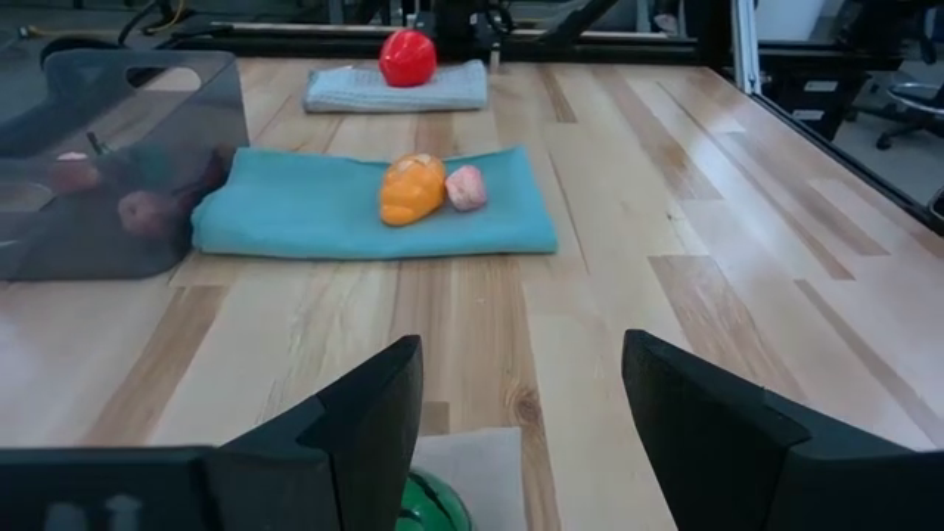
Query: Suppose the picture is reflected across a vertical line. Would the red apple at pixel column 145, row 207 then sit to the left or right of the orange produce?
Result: Right.
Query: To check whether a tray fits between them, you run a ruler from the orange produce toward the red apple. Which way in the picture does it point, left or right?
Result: Left.
